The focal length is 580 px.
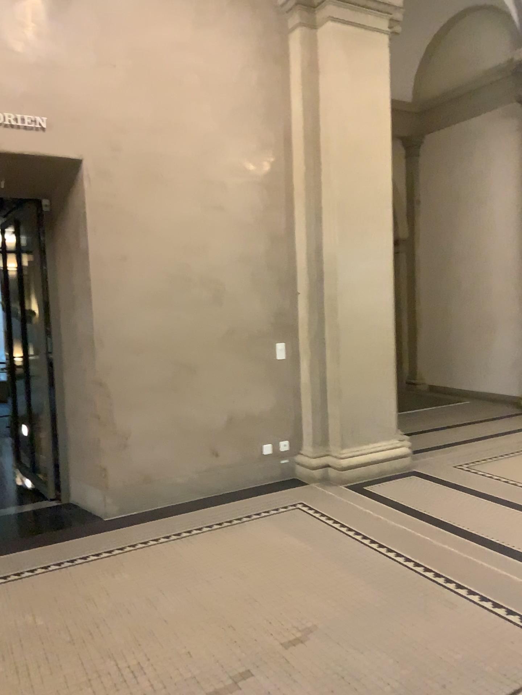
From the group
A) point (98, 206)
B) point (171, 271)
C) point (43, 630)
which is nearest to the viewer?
point (43, 630)

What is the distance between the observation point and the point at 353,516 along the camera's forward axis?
13.7 ft

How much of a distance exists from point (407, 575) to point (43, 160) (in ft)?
12.1

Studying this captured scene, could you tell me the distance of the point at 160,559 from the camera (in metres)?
3.59

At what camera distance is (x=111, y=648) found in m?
2.68

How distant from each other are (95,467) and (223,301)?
5.47 ft

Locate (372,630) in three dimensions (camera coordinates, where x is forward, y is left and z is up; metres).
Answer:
(2.74, -0.54, -1.38)

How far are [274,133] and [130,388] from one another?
8.13 feet

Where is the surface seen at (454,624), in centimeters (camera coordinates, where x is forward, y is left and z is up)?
(276, -93, -136)

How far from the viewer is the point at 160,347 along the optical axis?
4.60 meters

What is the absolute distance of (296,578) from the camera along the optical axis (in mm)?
3277

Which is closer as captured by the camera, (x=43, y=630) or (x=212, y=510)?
(x=43, y=630)

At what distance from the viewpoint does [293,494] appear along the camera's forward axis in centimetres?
472

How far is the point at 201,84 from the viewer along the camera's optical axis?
464 cm

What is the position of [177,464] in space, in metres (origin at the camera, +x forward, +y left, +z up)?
(4.70, 0.68, -1.01)

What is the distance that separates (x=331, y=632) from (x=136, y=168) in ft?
11.3

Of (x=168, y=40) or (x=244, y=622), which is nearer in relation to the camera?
(x=244, y=622)

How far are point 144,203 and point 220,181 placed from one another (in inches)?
27.0

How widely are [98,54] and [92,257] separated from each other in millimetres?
1495

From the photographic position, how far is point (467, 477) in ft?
16.1

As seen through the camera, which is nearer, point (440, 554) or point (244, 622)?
point (244, 622)

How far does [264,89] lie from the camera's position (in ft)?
16.0

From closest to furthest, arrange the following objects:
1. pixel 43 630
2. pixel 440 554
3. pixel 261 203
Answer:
pixel 43 630 < pixel 440 554 < pixel 261 203
